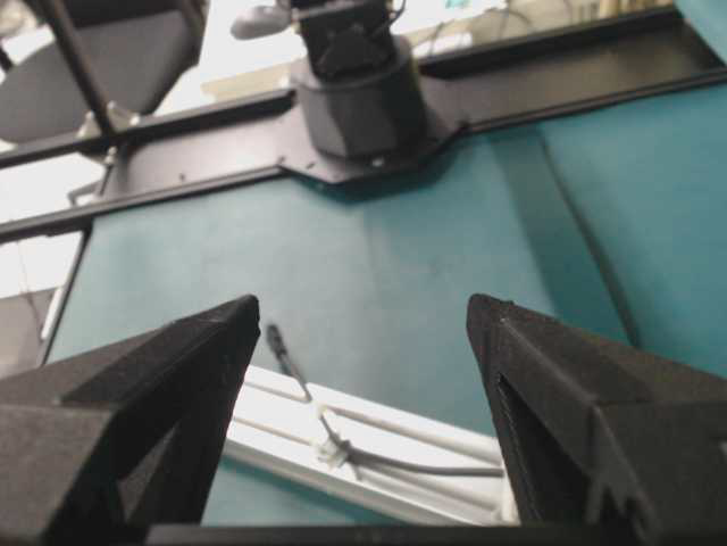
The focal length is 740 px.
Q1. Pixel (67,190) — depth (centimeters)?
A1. 86.3 centimeters

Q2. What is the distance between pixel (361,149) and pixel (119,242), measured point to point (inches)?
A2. 10.3 inches

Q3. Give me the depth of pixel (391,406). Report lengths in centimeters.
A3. 51.8 centimeters

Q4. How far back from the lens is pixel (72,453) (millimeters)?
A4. 76 millimeters

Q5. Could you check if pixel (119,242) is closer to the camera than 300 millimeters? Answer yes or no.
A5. no

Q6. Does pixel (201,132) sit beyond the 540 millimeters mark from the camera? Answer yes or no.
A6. yes

